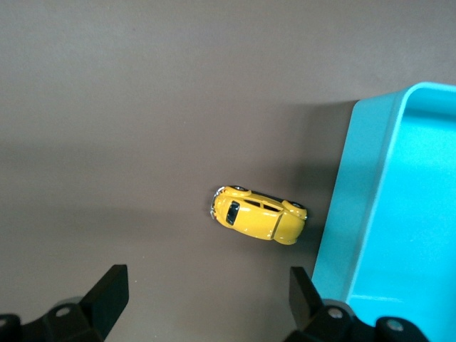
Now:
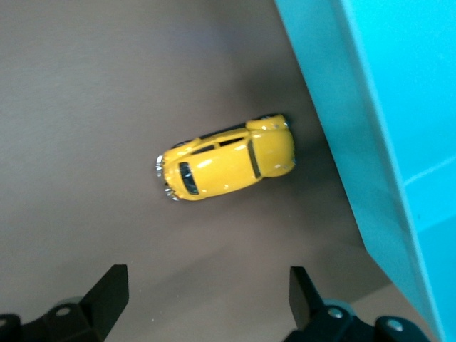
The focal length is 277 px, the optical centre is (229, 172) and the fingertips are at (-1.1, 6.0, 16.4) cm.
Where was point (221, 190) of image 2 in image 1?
[242, 230]
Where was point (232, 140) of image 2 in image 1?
[271, 207]
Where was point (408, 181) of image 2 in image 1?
[354, 295]
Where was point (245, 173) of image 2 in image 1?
[264, 229]
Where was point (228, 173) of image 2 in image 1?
[254, 223]
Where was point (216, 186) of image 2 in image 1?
[241, 225]
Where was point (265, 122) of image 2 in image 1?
[294, 208]
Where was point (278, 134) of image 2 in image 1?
[297, 220]
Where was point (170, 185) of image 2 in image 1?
[215, 207]
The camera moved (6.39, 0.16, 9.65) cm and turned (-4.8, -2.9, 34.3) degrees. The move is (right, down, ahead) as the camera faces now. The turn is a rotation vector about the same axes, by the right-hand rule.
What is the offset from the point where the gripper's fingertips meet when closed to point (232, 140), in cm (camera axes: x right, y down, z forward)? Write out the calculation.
Same point in image 1: (271, 207)
Lens distortion: small
Without the rotation = (271, 207) rotated by (4.8, 2.9, -34.3) degrees = (290, 151)
Disparity in x = 290 - 232 = 58 px
Pixels from centre = 290 - 229 = 61 px
Depth = (focal length * move right - pixels from centre * move ahead) / disparity = (277 * 6.39 - 61 * 9.65) / 58 = (1770.03 - 588.65) / 58 = 1181.38 / 58 = 20.4 cm
Right of the camera = (x - centre x) * depth / focal length = (232 - 229) * 20.4 / 277 = 0.2 cm
Down from the camera = (y - centre y) * depth / focal length = (140 - 172) * 20.4 / 277 = -2.4 cm
From the fingertips = (right, down, depth) - fingertips = (0.2, -2.4, 20.4) - (-1.1, 6.0, 16.4) = (1.3, -8.4, 4.0) cm
Would the fingertips close on that exact spot? no
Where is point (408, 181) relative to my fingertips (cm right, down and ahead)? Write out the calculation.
Same point in image 1: (354, 295)
Lens distortion: small
Without the rotation = (354, 295) rotated by (4.8, 2.9, -34.3) degrees = (410, 177)
Disparity in y = 177 - 181 = -4 px, too small to triangulate
Depth by eye: about 25.7 cm
Right of the camera: about 16.8 cm
Down from the camera: about 0.9 cm
From the fingertips = (right, down, depth) - fingertips = (16.8, 0.9, 25.7) - (-1.1, 6.0, 16.4) = (17.9, -5.1, 9.3) cm
Would the fingertips close on that exact spot? no
